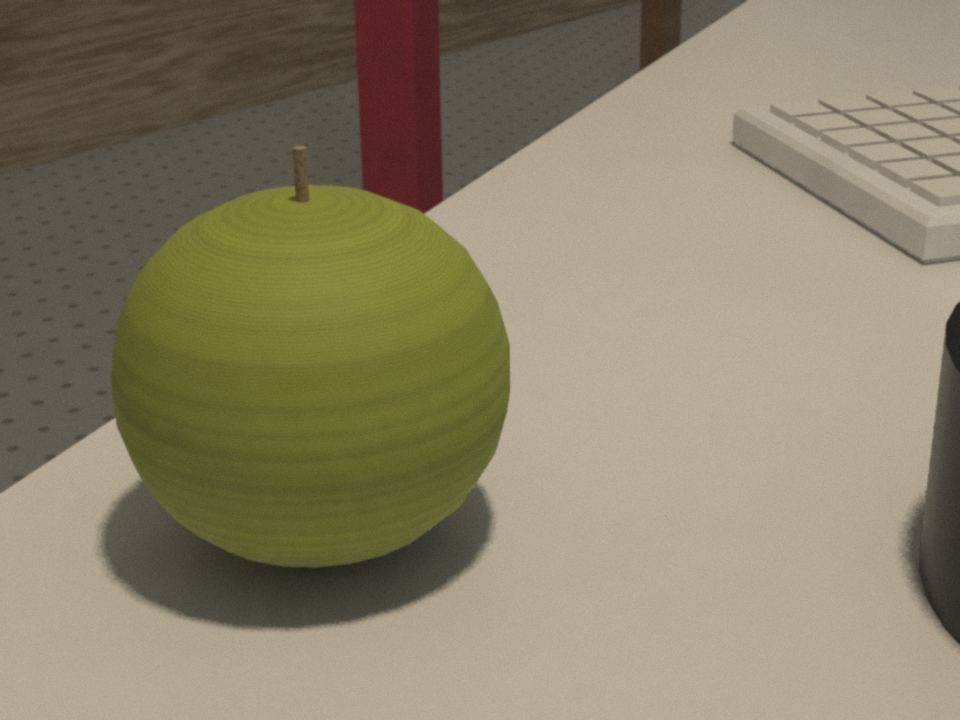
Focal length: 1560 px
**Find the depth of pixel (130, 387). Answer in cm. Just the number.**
28.3

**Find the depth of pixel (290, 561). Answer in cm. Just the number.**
29.1

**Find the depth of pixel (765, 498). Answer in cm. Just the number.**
33.0

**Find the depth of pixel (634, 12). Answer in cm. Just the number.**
436.3

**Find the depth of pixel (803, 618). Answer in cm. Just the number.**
28.9

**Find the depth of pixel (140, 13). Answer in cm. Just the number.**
320.4

